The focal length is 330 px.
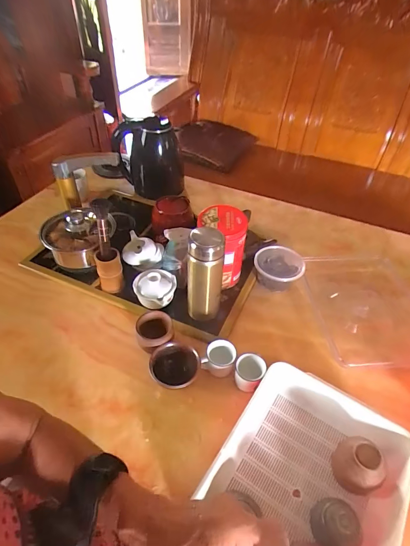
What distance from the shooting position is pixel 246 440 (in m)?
0.533

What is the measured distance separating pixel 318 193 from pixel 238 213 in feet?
3.349

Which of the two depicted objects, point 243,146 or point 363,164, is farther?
point 363,164

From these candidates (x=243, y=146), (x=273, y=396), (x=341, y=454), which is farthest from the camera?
(x=243, y=146)

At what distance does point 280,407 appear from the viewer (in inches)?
22.87

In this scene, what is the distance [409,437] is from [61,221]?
724 mm

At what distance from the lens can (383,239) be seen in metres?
0.900

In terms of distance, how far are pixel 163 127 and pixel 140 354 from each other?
1.734 feet

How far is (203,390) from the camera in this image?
0.607 metres

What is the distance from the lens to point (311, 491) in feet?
1.632

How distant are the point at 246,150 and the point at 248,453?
1211mm

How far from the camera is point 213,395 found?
0.602 meters

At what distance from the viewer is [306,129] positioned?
1516mm

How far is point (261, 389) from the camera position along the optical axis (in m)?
0.547

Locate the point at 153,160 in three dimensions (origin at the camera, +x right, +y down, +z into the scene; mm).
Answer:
(-145, -315, 936)

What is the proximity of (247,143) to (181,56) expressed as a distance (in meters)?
0.938

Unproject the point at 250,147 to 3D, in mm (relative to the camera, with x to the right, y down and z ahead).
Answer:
(196, -547, 1451)

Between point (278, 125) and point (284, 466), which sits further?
point (278, 125)

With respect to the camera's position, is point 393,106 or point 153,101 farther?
point 393,106

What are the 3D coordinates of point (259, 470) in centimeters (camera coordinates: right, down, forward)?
(8.5, 30.6, 51.6)

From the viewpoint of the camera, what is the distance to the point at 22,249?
2.598ft

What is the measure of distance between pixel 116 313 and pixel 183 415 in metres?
0.248

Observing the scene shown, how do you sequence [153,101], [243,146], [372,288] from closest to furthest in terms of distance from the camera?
[372,288]
[153,101]
[243,146]
